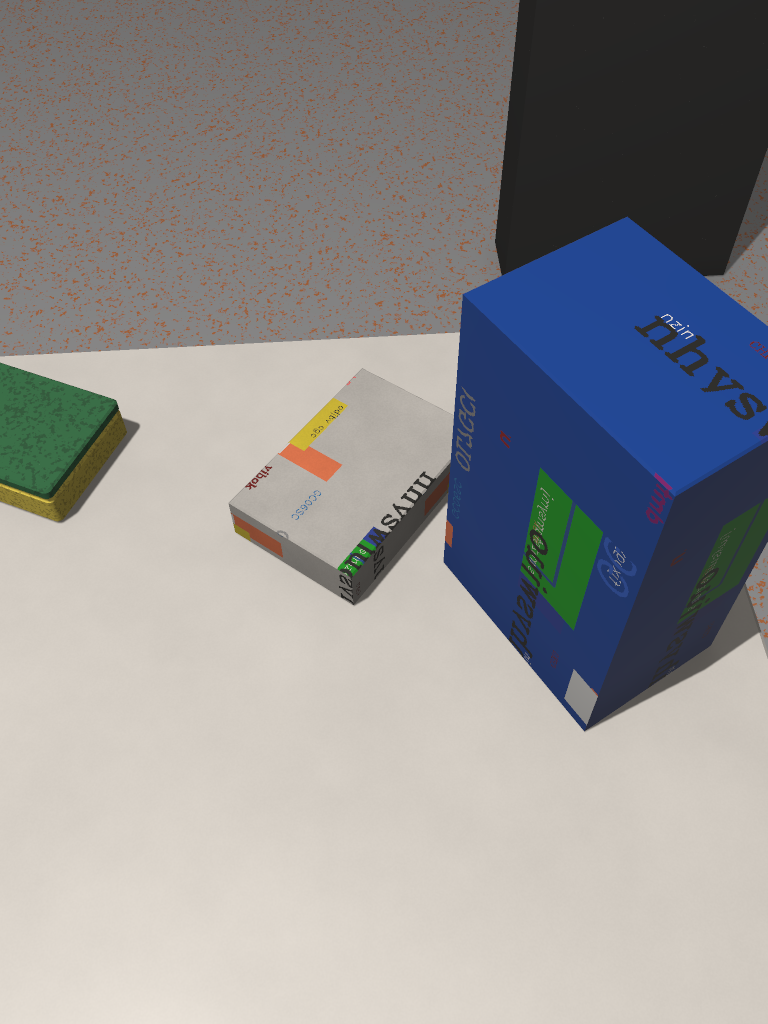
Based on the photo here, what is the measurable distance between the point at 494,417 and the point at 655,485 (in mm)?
76

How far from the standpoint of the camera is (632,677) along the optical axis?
369 mm

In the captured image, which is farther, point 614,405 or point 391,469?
point 391,469

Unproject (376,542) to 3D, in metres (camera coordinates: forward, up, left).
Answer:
(0.411, -0.013, 0.003)

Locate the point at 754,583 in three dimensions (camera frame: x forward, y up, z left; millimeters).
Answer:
(1319, -96, -499)

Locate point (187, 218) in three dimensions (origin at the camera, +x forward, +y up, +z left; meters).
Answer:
(1.786, 0.535, 0.358)

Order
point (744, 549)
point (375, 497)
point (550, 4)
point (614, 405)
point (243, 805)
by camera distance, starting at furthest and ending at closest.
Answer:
point (550, 4), point (375, 497), point (243, 805), point (744, 549), point (614, 405)

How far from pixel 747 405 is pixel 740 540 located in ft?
0.206

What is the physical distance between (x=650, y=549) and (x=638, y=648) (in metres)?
0.074

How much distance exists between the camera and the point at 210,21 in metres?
2.193

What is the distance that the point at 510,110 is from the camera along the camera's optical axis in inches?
59.37

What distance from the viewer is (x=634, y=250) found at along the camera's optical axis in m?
0.317

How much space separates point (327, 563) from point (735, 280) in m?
1.472

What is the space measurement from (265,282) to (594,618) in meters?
1.442

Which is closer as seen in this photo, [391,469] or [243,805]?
[243,805]

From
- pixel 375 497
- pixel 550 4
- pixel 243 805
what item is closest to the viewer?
pixel 243 805

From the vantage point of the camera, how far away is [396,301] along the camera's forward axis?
165.1cm

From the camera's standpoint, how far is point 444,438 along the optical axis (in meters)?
0.444

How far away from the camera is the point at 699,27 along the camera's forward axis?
51.92 inches

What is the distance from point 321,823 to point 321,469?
0.152m

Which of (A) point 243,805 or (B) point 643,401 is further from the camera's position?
(A) point 243,805

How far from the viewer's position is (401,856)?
1.177 ft

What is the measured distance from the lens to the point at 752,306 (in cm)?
163.5
